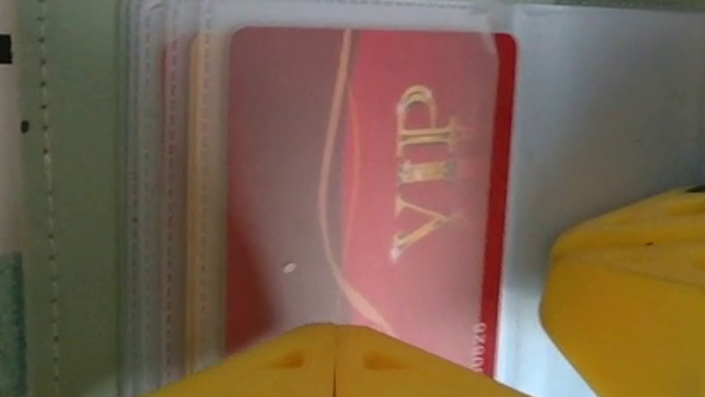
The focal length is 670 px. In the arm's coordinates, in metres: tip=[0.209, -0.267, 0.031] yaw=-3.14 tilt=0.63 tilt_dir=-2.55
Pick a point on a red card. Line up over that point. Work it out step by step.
Red card: at (368, 190)
Going straight down, the gripper lands at: (289, 319)
Error right in the picture ≈ 0.015 m
Error up in the picture ≈ 0.019 m
Picture right, in the arm's axes = (cos(yaw), sin(yaw)) = (cos(-3.14), sin(-3.14)) = (-1.000, -0.002)
Picture up, in the arm's axes = (-sin(yaw), cos(yaw)) = (0.002, -1.000)
Move = error right × picture right + error up × picture up = 0.015 × (-1.000, -0.002) + 0.019 × (0.002, -1.000) = (-0.015, -0.019) m
Target = tip + move = (0.209, -0.267) + (-0.015, -0.019) = (0.194, -0.286) m
Length of the move = √((-0.015)² + (-0.019)²) = 0.024 m
Lined up before moving (within 0.02 m)? 0.024 ≥ 0.02, so no
